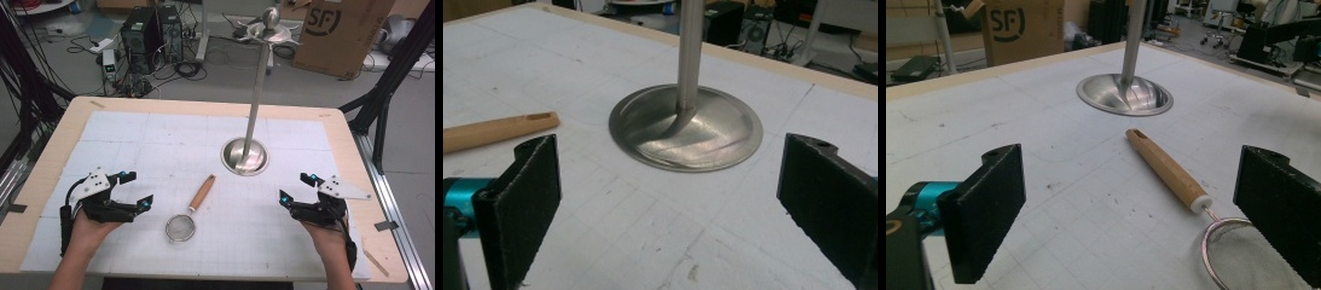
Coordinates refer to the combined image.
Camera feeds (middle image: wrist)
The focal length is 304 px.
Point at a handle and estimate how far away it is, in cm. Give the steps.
Position in the image: (485, 134)
Endpoints: (484, 122), (489, 144)
Size in the image = √((489 − 484)² + (144 − 122)²) = 23 px
True size ≈ 2.0 cm
Distance from the camera = focal length × true size ÷ size in the image = 304 × 2.0 ÷ 23 = 26.4 cm
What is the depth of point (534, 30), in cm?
52.9
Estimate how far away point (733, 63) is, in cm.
40.5
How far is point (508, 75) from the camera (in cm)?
38.5
